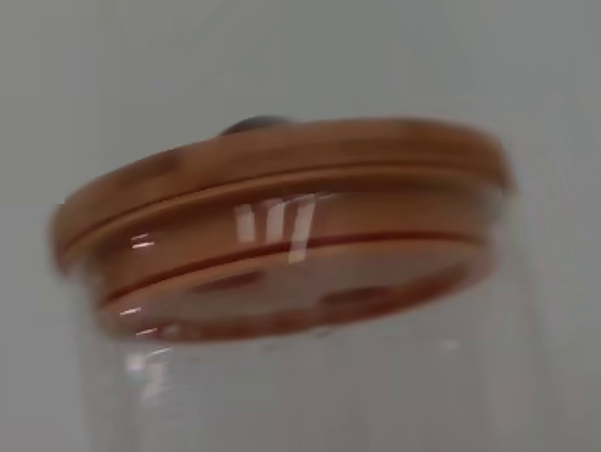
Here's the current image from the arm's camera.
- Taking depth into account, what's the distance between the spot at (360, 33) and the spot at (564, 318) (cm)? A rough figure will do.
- 14 cm
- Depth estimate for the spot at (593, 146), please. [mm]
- 385 mm
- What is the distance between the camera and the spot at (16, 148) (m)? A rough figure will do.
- 0.46 m
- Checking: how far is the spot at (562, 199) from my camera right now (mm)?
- 386 mm
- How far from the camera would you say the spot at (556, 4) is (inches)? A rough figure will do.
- 16 in
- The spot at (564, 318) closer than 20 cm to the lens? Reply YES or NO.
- NO
